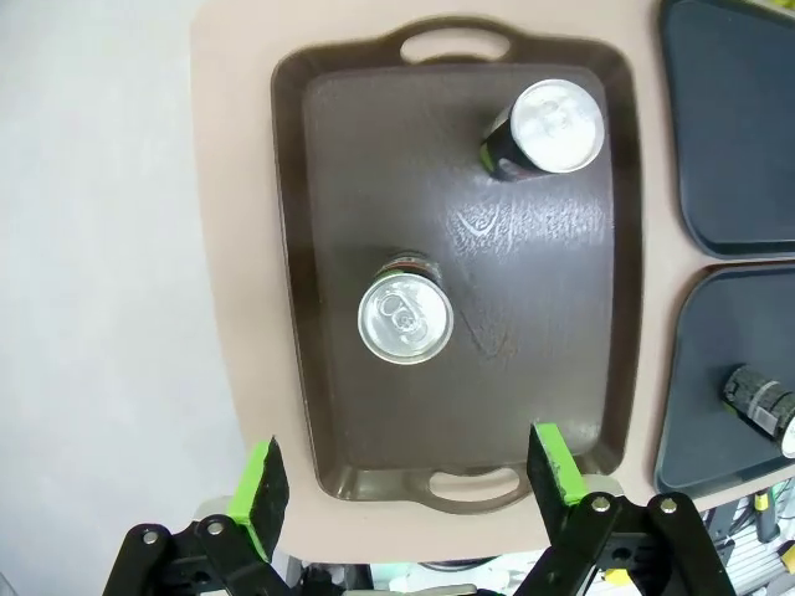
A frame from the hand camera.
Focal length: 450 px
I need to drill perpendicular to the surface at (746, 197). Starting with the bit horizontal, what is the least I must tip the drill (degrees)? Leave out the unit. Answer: 89
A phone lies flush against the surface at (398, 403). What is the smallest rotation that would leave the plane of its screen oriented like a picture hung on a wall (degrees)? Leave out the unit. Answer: 89
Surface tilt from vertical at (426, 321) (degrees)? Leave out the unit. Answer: 86
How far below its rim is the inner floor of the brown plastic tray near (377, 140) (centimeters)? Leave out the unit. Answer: 2.2
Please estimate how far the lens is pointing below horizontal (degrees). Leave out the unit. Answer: 77
